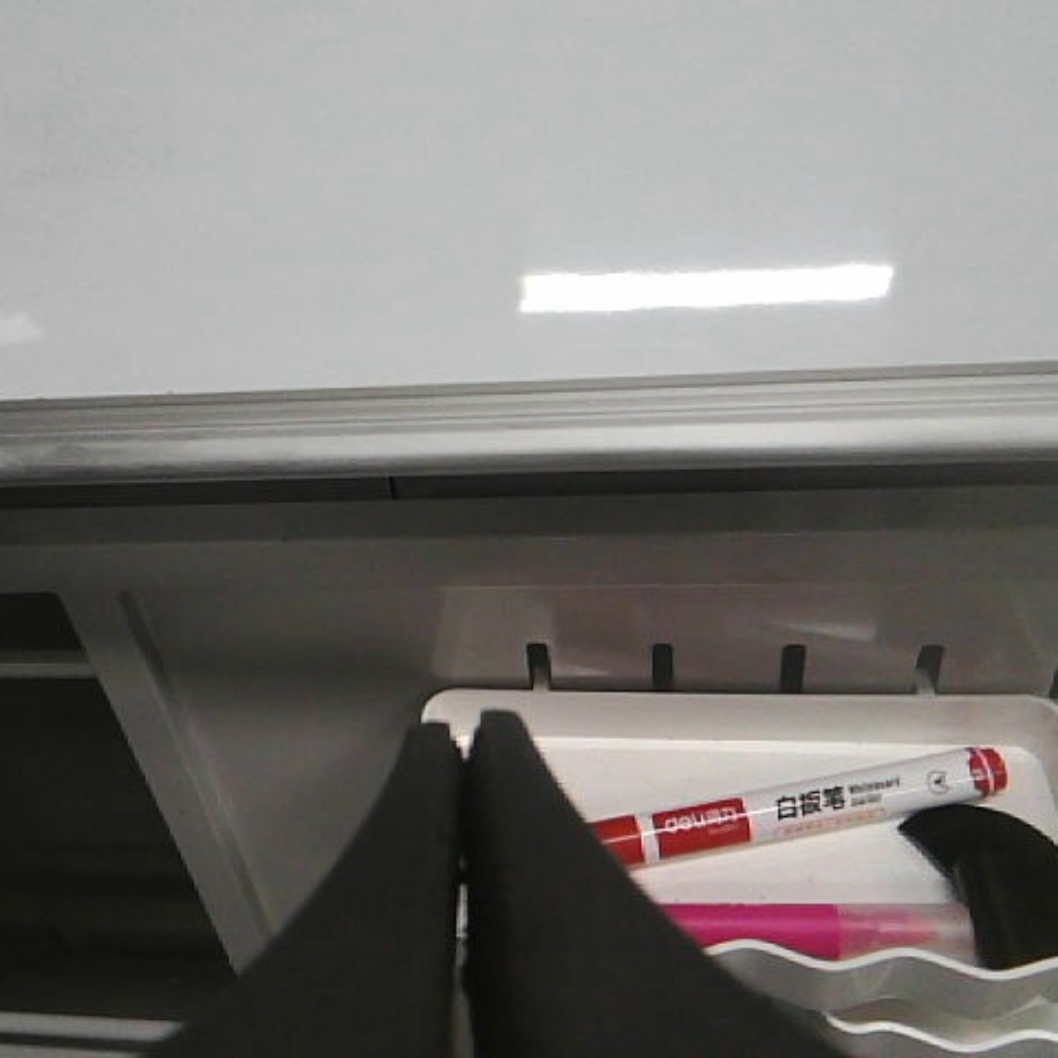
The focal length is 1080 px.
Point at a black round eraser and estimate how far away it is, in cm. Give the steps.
Location: (1003, 882)
Opposite edges: (962, 805), (1052, 957)
Apparent size = √((1052 - 962)² + (957 - 805)²) = 177 px
Actual size ≈ 5.0 cm
Depth = focal length × actual size / apparent size = 1080 × 5.0 / 177 = 30.5 cm
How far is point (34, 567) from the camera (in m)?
0.334
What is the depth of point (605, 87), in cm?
23.7
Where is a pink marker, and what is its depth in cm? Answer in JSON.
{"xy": [816, 926], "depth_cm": 30.2}
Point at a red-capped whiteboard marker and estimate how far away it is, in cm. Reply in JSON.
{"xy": [805, 807], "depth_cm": 33.0}
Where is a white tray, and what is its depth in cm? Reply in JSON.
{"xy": [750, 717], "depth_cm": 35.2}
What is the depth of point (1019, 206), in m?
0.225
